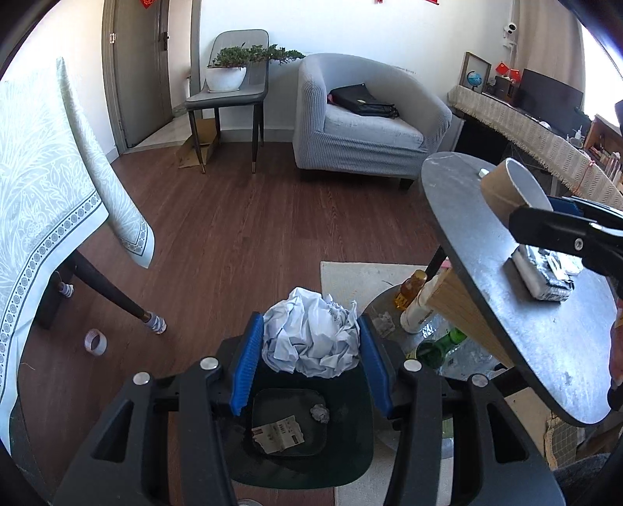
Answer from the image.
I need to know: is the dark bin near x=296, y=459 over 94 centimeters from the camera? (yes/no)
No.

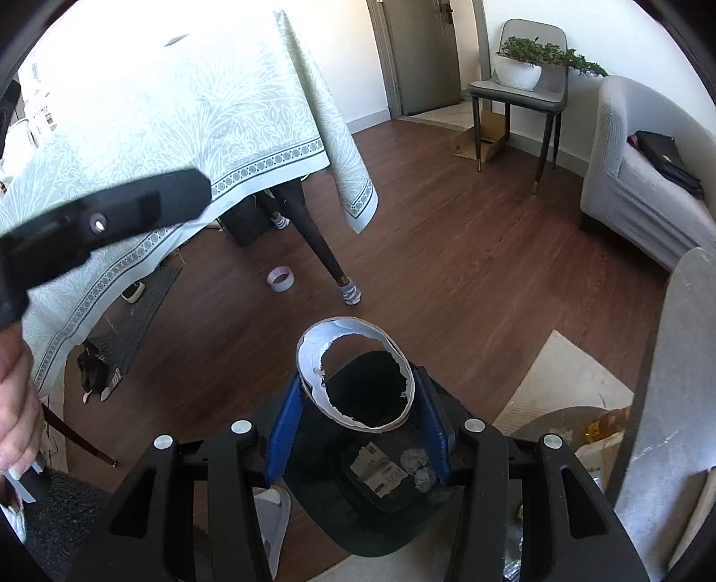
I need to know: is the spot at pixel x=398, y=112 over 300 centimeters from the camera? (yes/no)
No.

